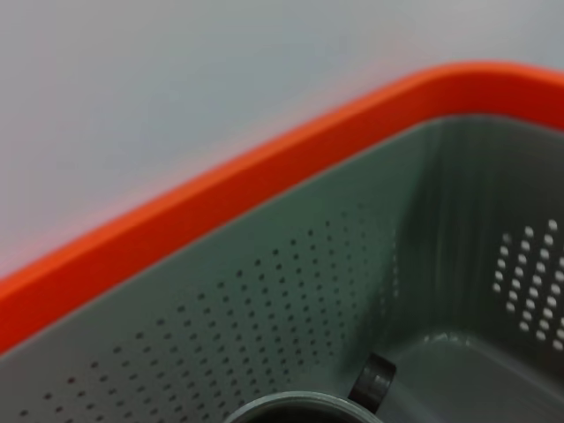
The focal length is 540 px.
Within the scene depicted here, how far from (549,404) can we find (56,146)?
0.952ft

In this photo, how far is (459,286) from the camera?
31.9 cm

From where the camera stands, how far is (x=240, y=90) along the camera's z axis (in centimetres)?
20.9

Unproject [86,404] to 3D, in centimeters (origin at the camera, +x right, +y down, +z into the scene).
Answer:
(-8.1, 8.0, 22.4)

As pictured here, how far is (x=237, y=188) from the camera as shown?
0.219 metres

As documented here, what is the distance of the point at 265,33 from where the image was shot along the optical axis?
0.203 meters

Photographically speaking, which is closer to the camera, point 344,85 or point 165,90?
point 165,90

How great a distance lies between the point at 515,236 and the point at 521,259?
0.048ft

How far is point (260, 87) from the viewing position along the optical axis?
21.4cm

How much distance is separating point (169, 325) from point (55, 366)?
4.6 cm

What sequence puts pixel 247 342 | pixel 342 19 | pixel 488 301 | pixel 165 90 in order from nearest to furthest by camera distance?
1. pixel 165 90
2. pixel 342 19
3. pixel 247 342
4. pixel 488 301

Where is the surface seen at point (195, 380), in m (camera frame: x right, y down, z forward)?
(-0.041, 0.080, 0.257)

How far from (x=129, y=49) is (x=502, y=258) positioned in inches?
8.56

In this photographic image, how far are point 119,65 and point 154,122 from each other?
2.4 cm

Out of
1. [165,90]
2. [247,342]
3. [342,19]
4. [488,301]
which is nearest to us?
[165,90]

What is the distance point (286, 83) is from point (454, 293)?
6.95 inches

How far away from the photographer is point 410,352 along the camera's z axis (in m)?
0.340

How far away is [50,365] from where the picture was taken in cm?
20.3

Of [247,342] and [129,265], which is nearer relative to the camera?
[129,265]

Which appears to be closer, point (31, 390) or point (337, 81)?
point (31, 390)

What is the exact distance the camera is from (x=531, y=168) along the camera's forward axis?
248 millimetres

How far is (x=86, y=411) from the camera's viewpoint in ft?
0.740

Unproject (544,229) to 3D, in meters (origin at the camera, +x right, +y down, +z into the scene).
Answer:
(0.126, 0.009, 0.263)
